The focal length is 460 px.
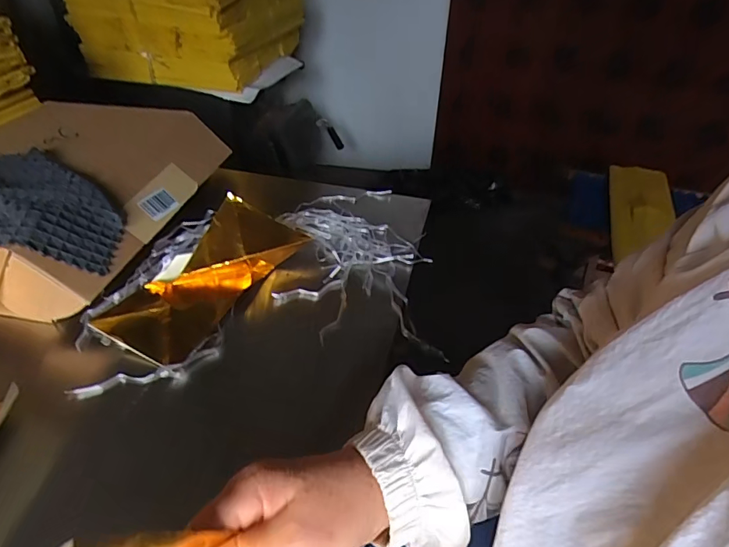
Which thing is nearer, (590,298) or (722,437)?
(722,437)

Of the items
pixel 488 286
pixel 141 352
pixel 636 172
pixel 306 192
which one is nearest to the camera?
pixel 141 352

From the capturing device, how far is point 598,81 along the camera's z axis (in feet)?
3.384

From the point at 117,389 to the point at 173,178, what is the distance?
0.933 ft

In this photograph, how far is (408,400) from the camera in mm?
266

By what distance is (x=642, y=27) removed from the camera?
984mm

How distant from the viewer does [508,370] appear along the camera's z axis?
11.24 inches

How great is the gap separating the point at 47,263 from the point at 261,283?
0.692 ft

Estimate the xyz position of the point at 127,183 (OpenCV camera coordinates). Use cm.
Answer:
(-42.7, -16.2, 82.2)

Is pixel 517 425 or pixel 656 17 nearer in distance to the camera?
pixel 517 425

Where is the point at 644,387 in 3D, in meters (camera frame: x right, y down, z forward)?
(0.114, 0.047, 0.191)

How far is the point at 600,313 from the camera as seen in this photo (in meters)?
0.287

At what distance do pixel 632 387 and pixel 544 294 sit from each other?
1.056 m

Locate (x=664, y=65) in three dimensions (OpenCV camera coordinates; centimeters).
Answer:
(73.1, -50.7, 114.3)

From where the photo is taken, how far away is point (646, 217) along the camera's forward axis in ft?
2.848

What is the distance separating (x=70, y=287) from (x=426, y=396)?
0.374m

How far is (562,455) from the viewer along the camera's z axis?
0.210m

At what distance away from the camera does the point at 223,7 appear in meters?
0.835

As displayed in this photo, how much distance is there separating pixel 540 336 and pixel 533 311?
976 millimetres

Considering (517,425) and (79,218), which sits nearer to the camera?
(517,425)

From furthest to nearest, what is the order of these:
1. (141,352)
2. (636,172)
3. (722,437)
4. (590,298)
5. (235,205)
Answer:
(636,172) → (235,205) → (141,352) → (590,298) → (722,437)

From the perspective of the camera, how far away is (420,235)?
606 millimetres

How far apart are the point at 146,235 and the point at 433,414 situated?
0.415 m
